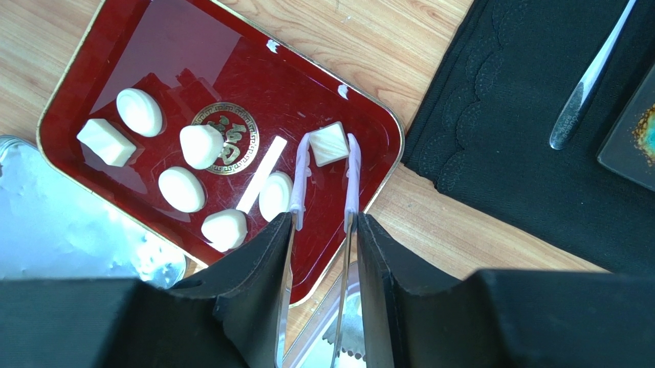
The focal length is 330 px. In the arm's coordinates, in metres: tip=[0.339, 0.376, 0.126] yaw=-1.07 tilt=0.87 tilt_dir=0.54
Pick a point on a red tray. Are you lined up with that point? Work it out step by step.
Red tray: at (161, 54)
Spot straight below the gripper: (330, 203)
Error right in the image ≈ -0.129 m
Error up in the image ≈ 0.115 m
Image right, in the arm's axes = (cos(yaw), sin(yaw)) = (cos(-1.07), sin(-1.07)) = (0.480, -0.877)
Image up, in the arm's axes = (-sin(yaw), cos(yaw)) = (0.877, 0.480)
Move = error right × image right + error up × image up = -0.129 × (0.480, -0.877) + 0.115 × (0.877, 0.480) = (0.039, 0.168) m
New position = tip + move = (0.339, 0.376) + (0.039, 0.168) = (0.378, 0.544) m
Distance to move = √(0.039² + 0.168²) = 0.172 m
Lined up (within 0.02 m)? 0.172 ≥ 0.02, so no
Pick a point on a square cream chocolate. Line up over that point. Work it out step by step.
Square cream chocolate: at (329, 144)
Spot straight below the gripper: (330, 203)
Error right in the image ≈ -0.001 m
Error up in the image ≈ 0.043 m
Image right, in the arm's axes = (cos(yaw), sin(yaw)) = (cos(-1.07), sin(-1.07)) = (0.480, -0.877)
Image up, in the arm's axes = (-sin(yaw), cos(yaw)) = (0.877, 0.480)
Move = error right × image right + error up × image up = -0.001 × (0.480, -0.877) + 0.043 × (0.877, 0.480) = (0.037, 0.022) m
New position = tip + move = (0.339, 0.376) + (0.037, 0.022) = (0.376, 0.398) m
Distance to move = √(0.037² + 0.022²) = 0.043 m
Lined up before moving (within 0.02 m)? 0.043 ≥ 0.02, so no
